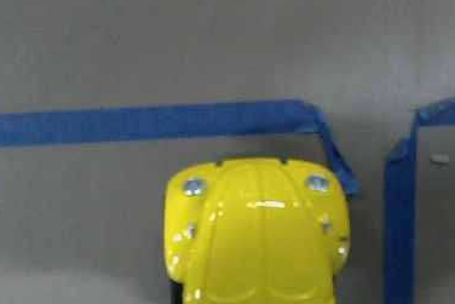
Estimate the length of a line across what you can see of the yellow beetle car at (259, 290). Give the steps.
Actual size ≈ 3.5 cm
Endpoints: (183, 290), (333, 290)
Size in the image = 333 − 183 = 150 px
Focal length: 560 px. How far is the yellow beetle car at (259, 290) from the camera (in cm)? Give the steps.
Distance = focal length × actual size / size in the image = 560 × 3.5 / 150 = 13.1 cm
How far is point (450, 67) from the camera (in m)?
0.17
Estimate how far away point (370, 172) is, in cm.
17.4
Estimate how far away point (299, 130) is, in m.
0.17
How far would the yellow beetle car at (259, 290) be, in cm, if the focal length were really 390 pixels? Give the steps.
Distance = focal length × actual size / size in the image = 390 × 3.5 / 150 = 9.1 cm
